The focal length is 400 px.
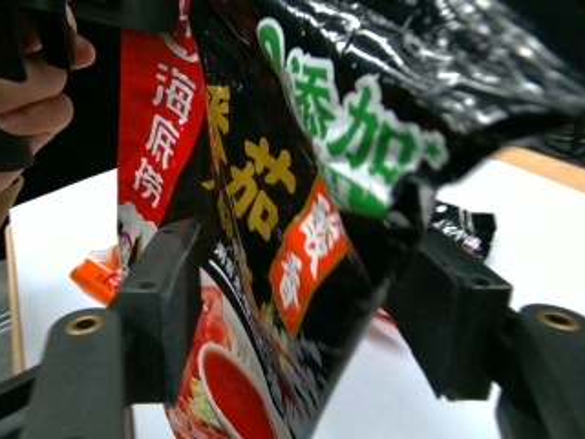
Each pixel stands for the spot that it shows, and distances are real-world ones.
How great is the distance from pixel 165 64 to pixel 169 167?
0.120ft

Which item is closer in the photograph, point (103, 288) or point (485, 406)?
point (485, 406)

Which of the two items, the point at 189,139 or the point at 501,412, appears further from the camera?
the point at 189,139

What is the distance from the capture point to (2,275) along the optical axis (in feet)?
4.615

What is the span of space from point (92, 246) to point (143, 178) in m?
0.300

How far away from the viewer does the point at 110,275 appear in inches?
14.10

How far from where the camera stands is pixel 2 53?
14.4cm

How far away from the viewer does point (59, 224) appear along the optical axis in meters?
0.451

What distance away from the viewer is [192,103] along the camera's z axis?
132 millimetres

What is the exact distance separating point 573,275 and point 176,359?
346 mm

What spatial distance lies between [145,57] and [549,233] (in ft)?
1.191

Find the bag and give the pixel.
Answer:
(284, 227)

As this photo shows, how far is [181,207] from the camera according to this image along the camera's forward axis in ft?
0.482

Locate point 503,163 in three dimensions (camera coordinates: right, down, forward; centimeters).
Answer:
(23.2, -6.2, 45.9)

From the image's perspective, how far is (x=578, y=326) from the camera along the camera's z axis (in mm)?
73

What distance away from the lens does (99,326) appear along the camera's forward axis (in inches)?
2.50

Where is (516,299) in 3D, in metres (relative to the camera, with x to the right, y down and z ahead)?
(0.167, 0.060, 0.312)
